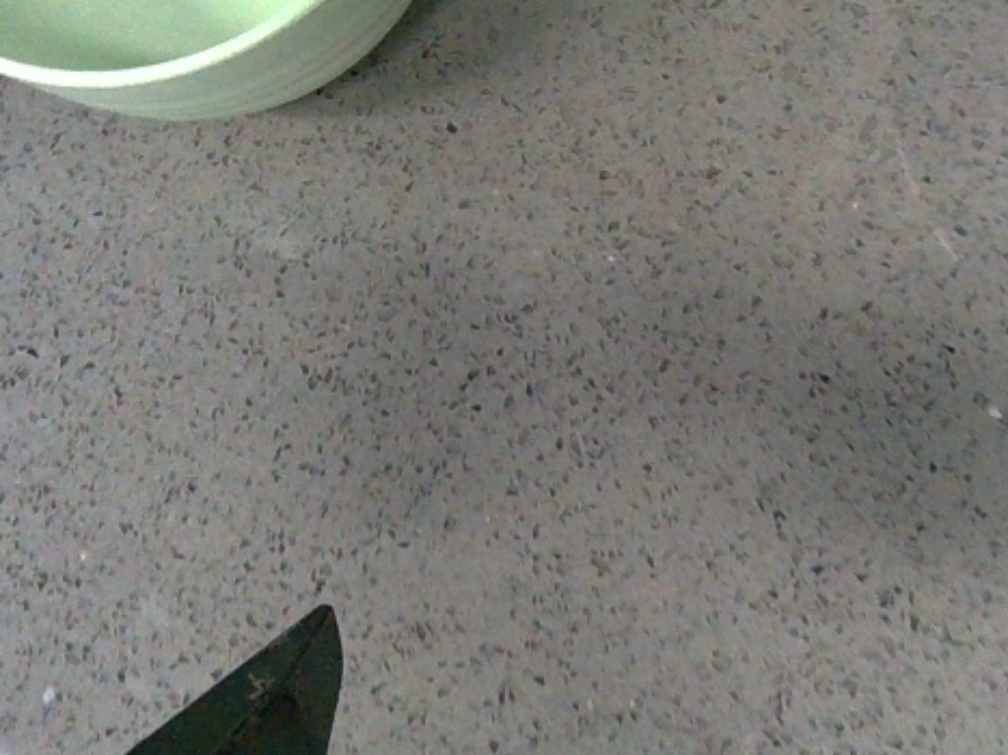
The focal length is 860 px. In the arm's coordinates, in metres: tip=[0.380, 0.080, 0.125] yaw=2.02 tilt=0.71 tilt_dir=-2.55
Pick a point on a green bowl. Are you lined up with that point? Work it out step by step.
Green bowl: at (134, 11)
Spot straight below the gripper: (687, 609)
Error right in the image ≈ -0.145 m
Error up in the image ≈ 0.152 m
Image right, in the arm's axes = (cos(yaw), sin(yaw)) = (cos(2.02), sin(2.02)) = (-0.434, 0.901)
Image up, in the arm's axes = (-sin(yaw), cos(yaw)) = (-0.901, -0.434)
Move = error right * image right + error up * image up = -0.145 * (-0.434, 0.901) + 0.152 * (-0.901, -0.434) = (-0.074, -0.197) m
New position = tip + move = (0.380, 0.080) + (-0.074, -0.197) = (0.306, -0.117) m
Distance to move = sqrt((-0.074)^2 + (-0.197)^2) = 0.210 m
Lined up (within 0.02 m)? 0.210 >= 0.02, so no
